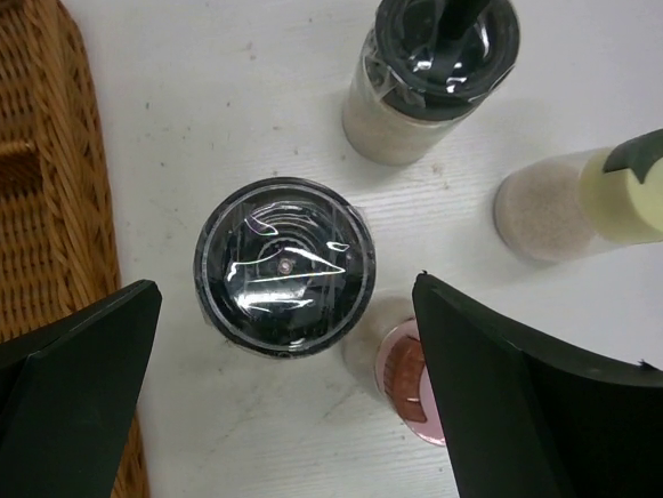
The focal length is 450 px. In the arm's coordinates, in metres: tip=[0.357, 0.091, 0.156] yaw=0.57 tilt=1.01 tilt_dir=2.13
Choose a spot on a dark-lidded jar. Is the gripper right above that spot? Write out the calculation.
Dark-lidded jar: pixel (283, 266)
Going straight down, the gripper lands at: (285, 288)
Error right in the picture ~ 0.000 m
Error up in the picture ~ 0.007 m
Picture right, in the arm's axes = (cos(yaw), sin(yaw)) = (cos(0.57), sin(0.57)) = (0.842, 0.540)
Picture up, in the arm's axes = (-sin(yaw), cos(yaw)) = (-0.540, 0.842)
Move = error right * picture right + error up * picture up = 0.000 * (0.842, 0.540) + 0.007 * (-0.540, 0.842) = (-0.004, 0.006) m
Goal = tip + move = (0.357, 0.091) + (-0.004, 0.006) = (0.353, 0.097) m
Distance to move = sqrt((-0.004)**2 + 0.006**2) = 0.007 m
Lined up (within 0.02 m)? 0.007 < 0.02, so yes
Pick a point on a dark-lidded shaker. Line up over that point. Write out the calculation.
Dark-lidded shaker: pixel (434, 38)
Going straight down, the gripper lands at: (285, 288)
Error right in the picture ~ 0.063 m
Error up in the picture ~ 0.102 m
Picture right, in the arm's axes = (cos(yaw), sin(yaw)) = (cos(0.57), sin(0.57)) = (0.842, 0.540)
Picture up, in the arm's axes = (-sin(yaw), cos(yaw)) = (-0.540, 0.842)
Move = error right * picture right + error up * picture up = 0.063 * (0.842, 0.540) + 0.102 * (-0.540, 0.842) = (-0.002, 0.120) m
Goal = tip + move = (0.357, 0.091) + (-0.002, 0.120) = (0.355, 0.211) m
Distance to move = sqrt((-0.002)**2 + 0.120**2) = 0.120 m
Lined up before the move (within 0.02 m)? 0.120 >= 0.02, so no
